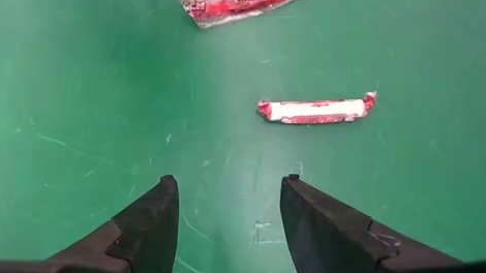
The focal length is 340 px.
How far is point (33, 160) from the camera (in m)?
0.224
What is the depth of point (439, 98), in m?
0.231
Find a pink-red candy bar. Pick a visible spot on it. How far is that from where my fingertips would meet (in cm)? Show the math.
Where the fingertips would meet: at (231, 191), depth ≈ 11.0 cm
Pink-red candy bar: at (345, 110), depth ≈ 22.0 cm
Forward = object depth − fingertip depth = 22.0 − 11.0 = 11.0 cm
Right of the fingertips ≈ 8.6 cm
Down from the fingertips ≈ -3.4 cm
Straight-line distance = √(forward² + right² + down²) = √(11.0² + 8.6² + (-3.4)²) = 14.4 cm
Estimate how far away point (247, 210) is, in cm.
21.1
